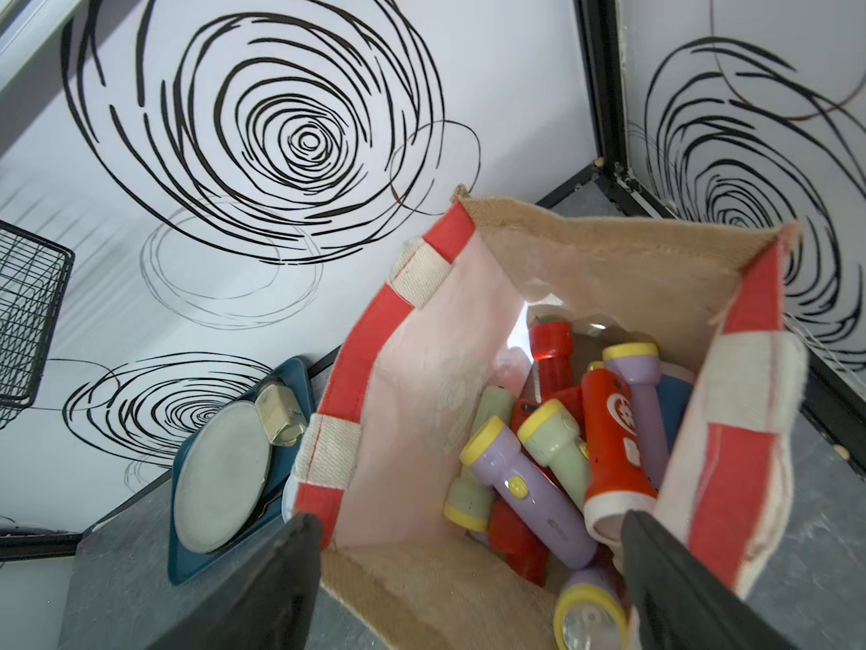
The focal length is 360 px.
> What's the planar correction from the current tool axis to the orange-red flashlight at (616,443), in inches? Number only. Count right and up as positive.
(3.8, -3.6)
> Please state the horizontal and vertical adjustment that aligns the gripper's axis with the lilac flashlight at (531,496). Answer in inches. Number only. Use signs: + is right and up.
(1.7, -5.8)
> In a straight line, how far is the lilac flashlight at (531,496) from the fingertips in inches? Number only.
7.9
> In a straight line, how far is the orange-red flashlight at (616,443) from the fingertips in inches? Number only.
7.3
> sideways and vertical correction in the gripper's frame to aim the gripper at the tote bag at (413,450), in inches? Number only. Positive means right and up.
(-2.0, -5.1)
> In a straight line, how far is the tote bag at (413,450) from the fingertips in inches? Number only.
8.3
